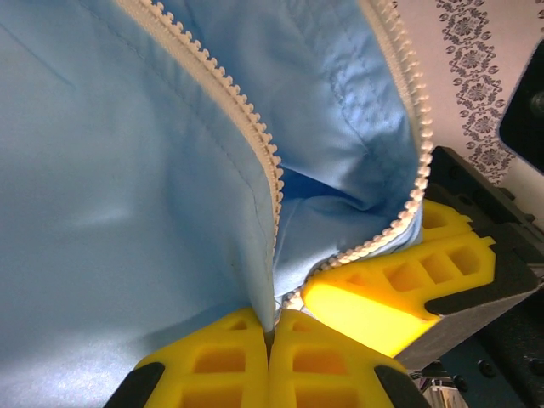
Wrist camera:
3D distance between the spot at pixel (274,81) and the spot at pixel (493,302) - 10 cm
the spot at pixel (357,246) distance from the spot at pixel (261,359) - 6 cm
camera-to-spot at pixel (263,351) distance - 7 cm
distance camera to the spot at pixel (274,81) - 11 cm
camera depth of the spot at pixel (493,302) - 10 cm
